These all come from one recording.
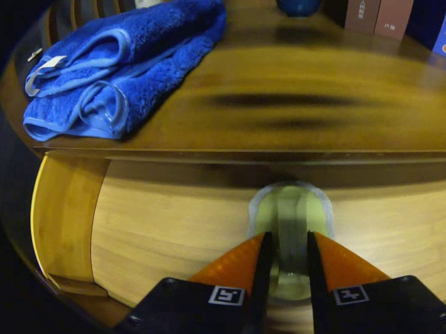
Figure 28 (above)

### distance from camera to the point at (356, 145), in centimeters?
7.5

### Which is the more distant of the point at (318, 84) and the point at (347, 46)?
point at (347, 46)

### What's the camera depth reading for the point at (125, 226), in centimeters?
16.7

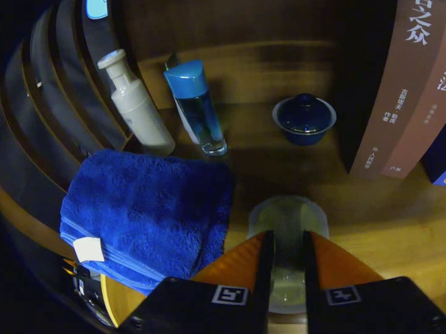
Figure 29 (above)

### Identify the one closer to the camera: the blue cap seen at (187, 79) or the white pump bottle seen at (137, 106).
blue cap

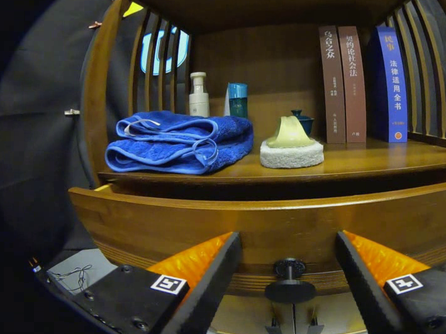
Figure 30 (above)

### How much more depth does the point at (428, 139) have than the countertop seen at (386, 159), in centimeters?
3.6

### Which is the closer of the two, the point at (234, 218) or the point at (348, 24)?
point at (234, 218)

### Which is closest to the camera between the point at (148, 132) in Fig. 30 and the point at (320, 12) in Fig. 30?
point at (148, 132) in Fig. 30

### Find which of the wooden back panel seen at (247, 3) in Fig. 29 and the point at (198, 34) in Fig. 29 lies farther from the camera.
point at (198, 34) in Fig. 29

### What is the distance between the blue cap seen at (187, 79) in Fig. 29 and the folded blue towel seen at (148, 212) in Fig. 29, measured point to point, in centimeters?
13.6

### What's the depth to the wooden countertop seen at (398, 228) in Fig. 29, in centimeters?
14.6

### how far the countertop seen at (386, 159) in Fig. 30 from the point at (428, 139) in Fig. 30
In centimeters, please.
17.0

